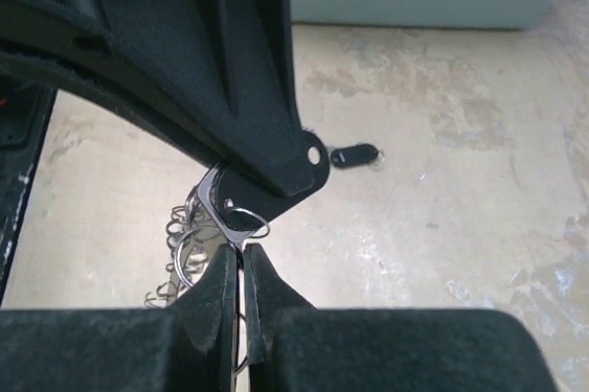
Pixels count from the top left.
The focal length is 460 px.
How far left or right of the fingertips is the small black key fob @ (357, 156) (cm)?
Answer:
right: 11.1
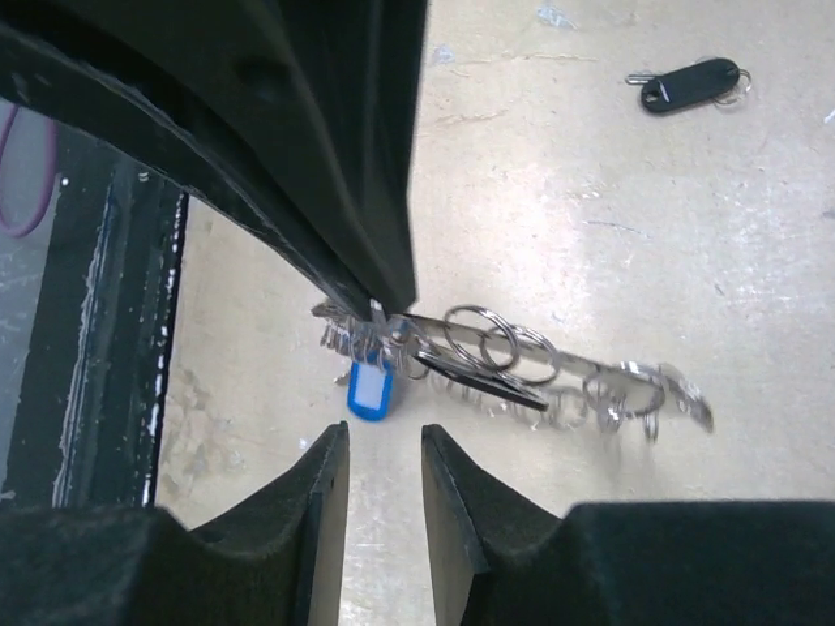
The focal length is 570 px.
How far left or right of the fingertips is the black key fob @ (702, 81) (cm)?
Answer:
right: 16.7
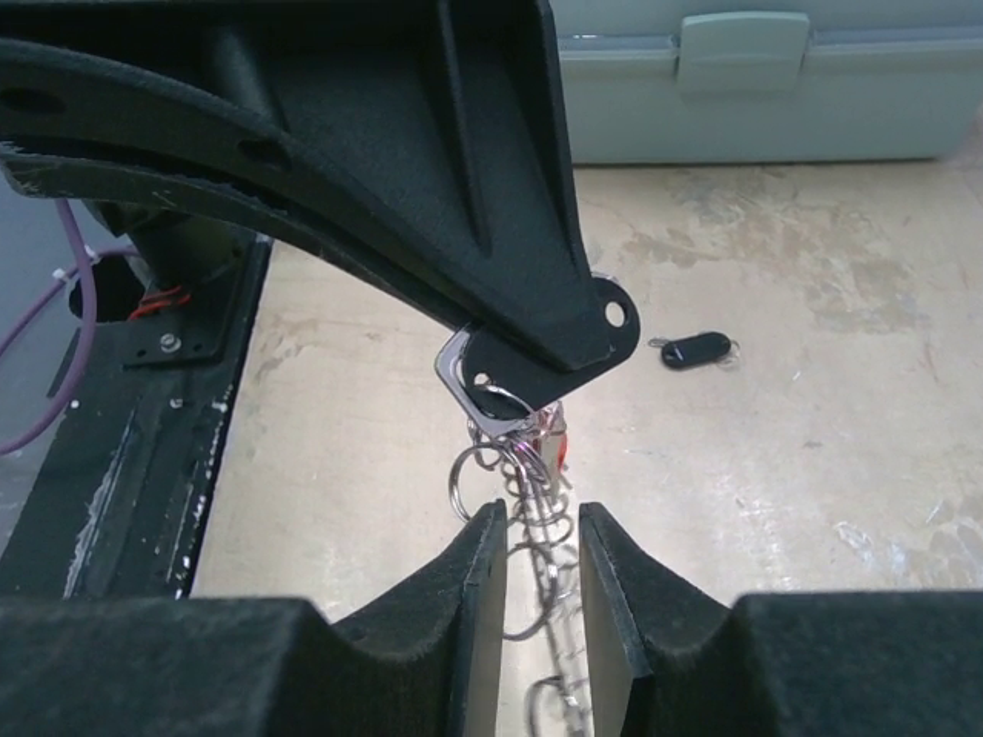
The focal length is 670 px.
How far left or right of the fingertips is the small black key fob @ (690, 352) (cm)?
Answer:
right: 9.6
